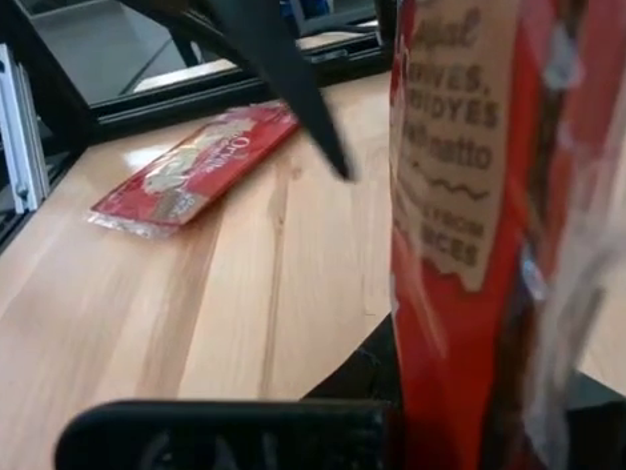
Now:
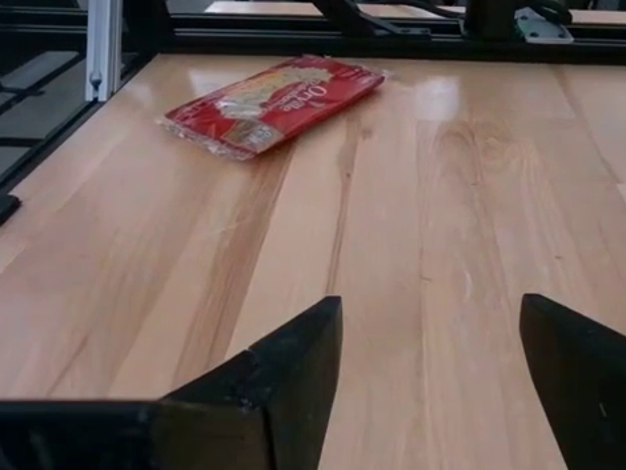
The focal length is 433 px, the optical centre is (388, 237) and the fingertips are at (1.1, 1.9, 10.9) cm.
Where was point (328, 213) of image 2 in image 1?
[262, 268]
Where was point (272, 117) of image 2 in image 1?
[195, 183]
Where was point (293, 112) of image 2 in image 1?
[216, 171]
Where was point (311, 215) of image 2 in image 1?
[245, 274]
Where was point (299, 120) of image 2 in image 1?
[222, 178]
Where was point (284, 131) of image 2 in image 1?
[208, 193]
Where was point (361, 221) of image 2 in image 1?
[297, 267]
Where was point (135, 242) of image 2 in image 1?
[64, 356]
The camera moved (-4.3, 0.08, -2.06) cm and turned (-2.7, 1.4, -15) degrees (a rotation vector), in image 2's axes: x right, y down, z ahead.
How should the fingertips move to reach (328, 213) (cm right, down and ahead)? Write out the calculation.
Same point in image 1: (262, 268)
Lens distortion: small
With the camera's turn undone = (262, 268) rotated by (2.7, -1.4, 15) degrees = (250, 213)
Disparity in x = 250 - 328 = -78 px
Pixels from centre = 250 - 388 = -138 px
Depth = (focal length × move right - pixels from centre × move ahead) / disparity = (433 × (-4.3) - (-138) × (-2.06)) / (-78) = (-1861.9 - 284.28) / (-78) = -2146.18 / (-78) = 27.5 cm
Right of the camera = (x - centre x) × depth / focal length = (328 - 388) × 27.5 / 433 = -3.8 cm
Down from the camera = (y - centre y) × depth / focal length = (213 - 237) × 27.5 / 433 = -1.5 cm
From the fingertips = (right, down, depth) - fingertips = (-3.8, -1.5, 27.5) - (1.1, 1.9, 10.9) = (-4.9, -3.4, 16.6) cm
Would closing now pinch that exact spot? no
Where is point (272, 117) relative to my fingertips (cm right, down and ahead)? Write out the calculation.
Same point in image 1: (195, 183)
Lens distortion: small
With the camera's turn undone = (195, 183) rotated by (2.7, -1.4, 15) degrees = (204, 111)
Disparity in x = 204 - 272 = -68 px
Pixels from centre = 204 - 388 = -184 px
Depth = (focal length × move right - pixels from centre × move ahead) / disparity = (433 × (-4.3) - (-184) × (-2.06)) / (-68) = (-1861.9 - 379.04) / (-68) = -2240.94 / (-68) = 33.0 cm
Right of the camera = (x - centre x) × depth / focal length = (272 - 388) × 33.0 / 433 = -8.8 cm
Down from the camera = (y - centre y) × depth / focal length = (117 - 237) × 33.0 / 433 = -9.1 cm
From the fingertips = (right, down, depth) - fingertips = (-8.8, -9.1, 33.0) - (1.1, 1.9, 10.9) = (-9.9, -11.0, 22.1) cm
Would closing now pinch that exact spot? no
